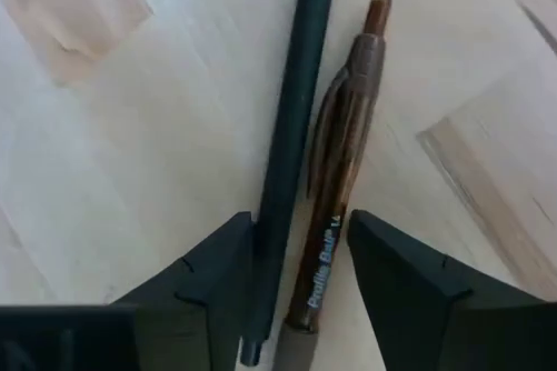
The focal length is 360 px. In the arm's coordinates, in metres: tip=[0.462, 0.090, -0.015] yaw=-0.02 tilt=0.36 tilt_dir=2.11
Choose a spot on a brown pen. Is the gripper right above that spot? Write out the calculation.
Brown pen: at (350, 97)
Going straight down, the gripper lands at: (311, 233)
Error right in the picture ≈ 0.011 m
Error up in the picture ≈ 0.039 m
Picture right, in the arm's axes = (cos(yaw), sin(yaw)) = (cos(-0.02), sin(-0.02)) = (1.000, -0.020)
Picture up, in the arm's axes = (-sin(yaw), cos(yaw)) = (0.020, 1.000)
Move = error right × picture right + error up × picture up = 0.011 × (1.000, -0.020) + 0.039 × (0.020, 1.000) = (0.012, 0.039) m
New position = tip + move = (0.462, 0.090) + (0.012, 0.039) = (0.474, 0.129) m
Length of the move = √(0.012² + 0.039²) = 0.041 m
Lined up (within 0.02 m)? 0.041 ≥ 0.02, so no
